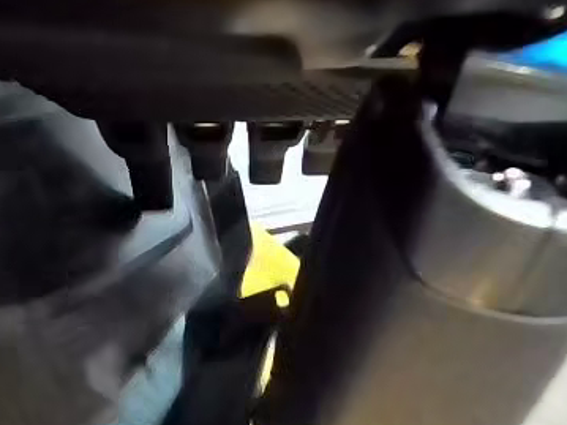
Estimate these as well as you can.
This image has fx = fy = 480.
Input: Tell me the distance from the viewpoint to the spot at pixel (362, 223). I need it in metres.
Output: roughly 0.063 m
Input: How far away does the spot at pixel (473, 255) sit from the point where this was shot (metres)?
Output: roughly 0.056 m
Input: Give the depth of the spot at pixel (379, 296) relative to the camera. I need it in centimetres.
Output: roughly 6.2 cm
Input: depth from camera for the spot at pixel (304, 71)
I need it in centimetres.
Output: roughly 6.2 cm
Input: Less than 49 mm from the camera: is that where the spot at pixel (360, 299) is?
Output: no
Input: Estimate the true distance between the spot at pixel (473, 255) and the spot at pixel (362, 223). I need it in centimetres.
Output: roughly 1.4 cm
